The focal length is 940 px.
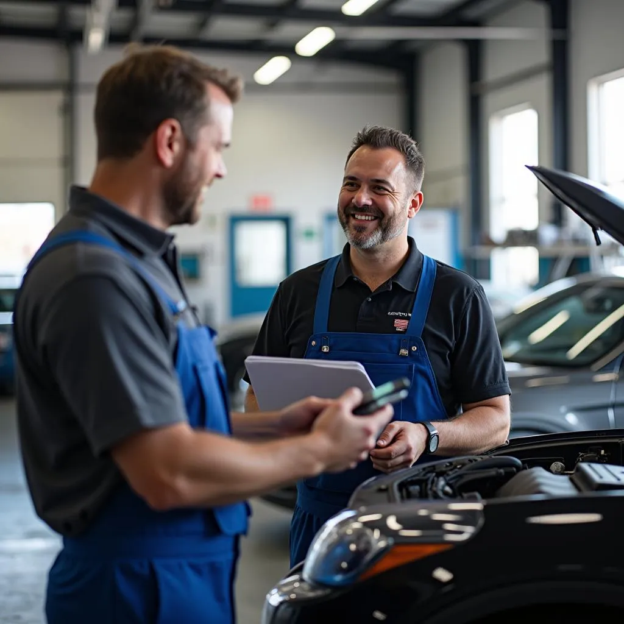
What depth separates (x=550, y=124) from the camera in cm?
1141

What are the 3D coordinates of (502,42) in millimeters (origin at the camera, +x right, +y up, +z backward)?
(2583, 3649, -12758)

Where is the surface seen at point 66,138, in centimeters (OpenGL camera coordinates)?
(-386, 274, -1482)

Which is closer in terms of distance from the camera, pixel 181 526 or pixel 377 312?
pixel 181 526

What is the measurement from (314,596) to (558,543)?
0.48 m

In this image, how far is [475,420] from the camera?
238 cm

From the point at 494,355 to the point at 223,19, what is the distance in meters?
11.8

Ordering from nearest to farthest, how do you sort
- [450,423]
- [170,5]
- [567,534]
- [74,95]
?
[567,534] → [450,423] → [170,5] → [74,95]

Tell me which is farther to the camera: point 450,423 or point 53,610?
point 450,423

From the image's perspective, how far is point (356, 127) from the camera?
15867 mm

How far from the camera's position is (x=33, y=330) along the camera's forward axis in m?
1.44

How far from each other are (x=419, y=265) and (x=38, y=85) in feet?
44.1

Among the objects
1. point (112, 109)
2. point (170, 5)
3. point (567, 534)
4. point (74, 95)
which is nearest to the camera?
point (112, 109)

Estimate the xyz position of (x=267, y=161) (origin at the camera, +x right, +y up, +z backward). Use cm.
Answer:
(-75, 250, -1567)

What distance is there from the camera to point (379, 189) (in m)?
2.48

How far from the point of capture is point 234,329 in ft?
29.8

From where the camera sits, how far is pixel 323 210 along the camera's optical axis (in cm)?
1577

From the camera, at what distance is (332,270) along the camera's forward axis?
2.57 m

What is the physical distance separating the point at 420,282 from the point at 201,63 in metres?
1.10

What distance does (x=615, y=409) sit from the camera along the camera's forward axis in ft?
14.3

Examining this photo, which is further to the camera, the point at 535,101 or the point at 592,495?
the point at 535,101

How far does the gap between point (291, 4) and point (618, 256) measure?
559cm

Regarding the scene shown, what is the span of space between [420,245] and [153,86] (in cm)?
1132
